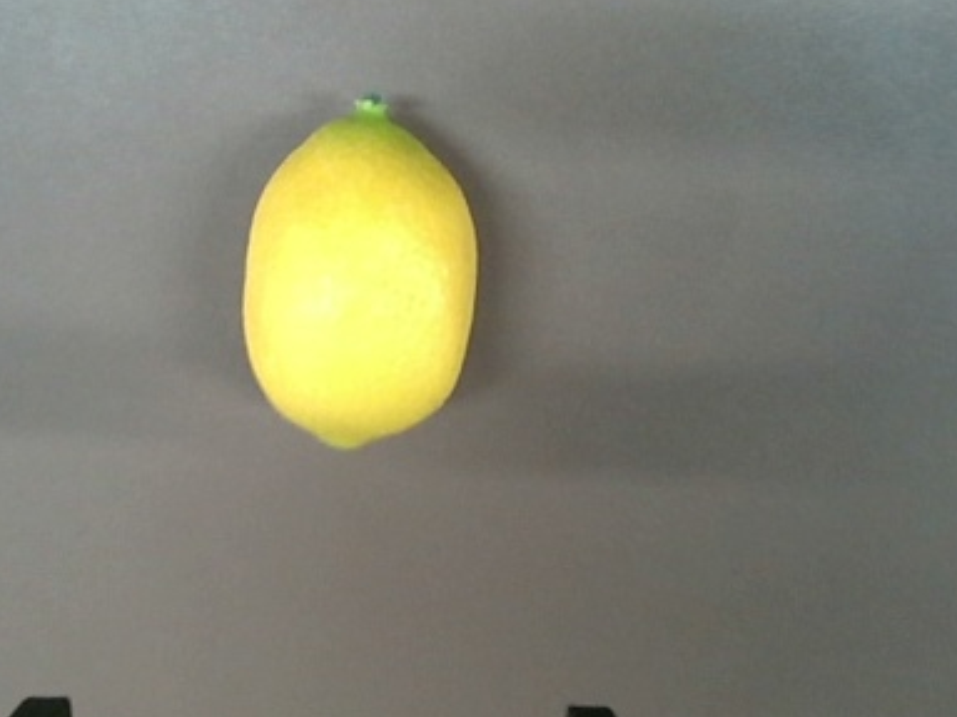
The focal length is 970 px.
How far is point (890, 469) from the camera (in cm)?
30.5
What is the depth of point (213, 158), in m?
0.281
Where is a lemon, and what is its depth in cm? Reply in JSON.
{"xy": [362, 237], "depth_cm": 23.5}
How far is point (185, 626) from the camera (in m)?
0.340
